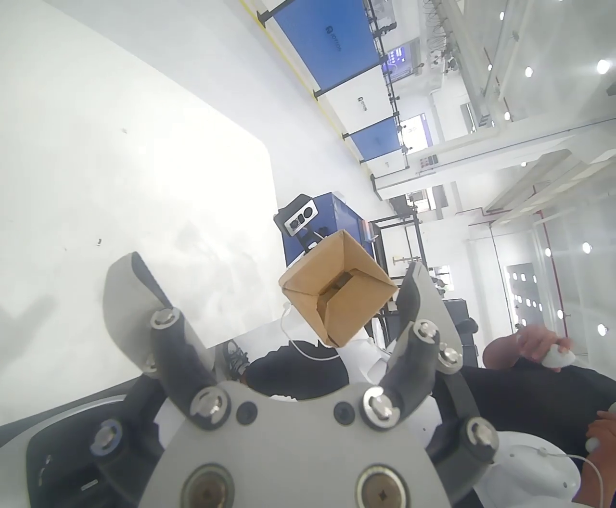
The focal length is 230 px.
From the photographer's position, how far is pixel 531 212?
5666mm

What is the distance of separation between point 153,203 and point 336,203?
646mm

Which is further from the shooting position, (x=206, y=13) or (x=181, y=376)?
(x=206, y=13)

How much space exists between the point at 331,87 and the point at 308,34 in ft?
2.860

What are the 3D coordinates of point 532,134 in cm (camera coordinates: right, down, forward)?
(463.5, -236.6, 415.6)

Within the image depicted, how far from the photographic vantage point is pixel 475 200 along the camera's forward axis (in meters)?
6.207

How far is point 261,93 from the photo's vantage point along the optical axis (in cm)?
234.1

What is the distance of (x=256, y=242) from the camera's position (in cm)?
66.8

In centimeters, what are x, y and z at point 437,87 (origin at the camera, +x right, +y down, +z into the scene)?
(340.2, -408.3, 536.4)

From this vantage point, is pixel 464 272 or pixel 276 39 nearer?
pixel 276 39

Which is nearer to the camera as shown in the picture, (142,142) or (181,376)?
(181,376)

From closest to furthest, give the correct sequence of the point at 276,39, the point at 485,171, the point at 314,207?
the point at 314,207, the point at 276,39, the point at 485,171

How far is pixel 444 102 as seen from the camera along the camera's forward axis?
5408mm

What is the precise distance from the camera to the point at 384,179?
6.119m

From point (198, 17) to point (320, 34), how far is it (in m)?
1.786

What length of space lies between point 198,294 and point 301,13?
361.3 cm

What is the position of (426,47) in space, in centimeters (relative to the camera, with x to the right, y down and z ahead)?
(279.4, -450.7, 468.9)

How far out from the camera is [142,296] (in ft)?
0.250

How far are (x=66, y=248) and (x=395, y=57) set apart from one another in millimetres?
6711

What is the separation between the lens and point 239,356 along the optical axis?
1336mm

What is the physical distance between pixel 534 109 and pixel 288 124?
207.50 inches

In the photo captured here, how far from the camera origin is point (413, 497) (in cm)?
4.4

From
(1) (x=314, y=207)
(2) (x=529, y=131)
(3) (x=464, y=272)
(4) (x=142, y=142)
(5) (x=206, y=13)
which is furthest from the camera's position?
(3) (x=464, y=272)
